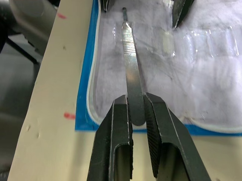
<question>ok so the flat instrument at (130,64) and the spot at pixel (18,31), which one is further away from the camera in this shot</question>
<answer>The spot at pixel (18,31) is the more distant one.</answer>
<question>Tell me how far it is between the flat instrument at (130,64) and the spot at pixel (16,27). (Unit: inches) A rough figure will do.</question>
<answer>~11 in</answer>
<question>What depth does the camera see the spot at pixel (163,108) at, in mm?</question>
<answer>The camera is 75 mm from the spot at pixel (163,108).</answer>
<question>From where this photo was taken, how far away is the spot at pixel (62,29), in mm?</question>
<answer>The camera is 145 mm from the spot at pixel (62,29).</answer>
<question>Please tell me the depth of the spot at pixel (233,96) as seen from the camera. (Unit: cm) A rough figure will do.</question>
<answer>Its depth is about 13 cm.</answer>
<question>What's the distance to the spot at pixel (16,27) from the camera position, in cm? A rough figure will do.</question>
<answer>Maybe 28 cm.</answer>
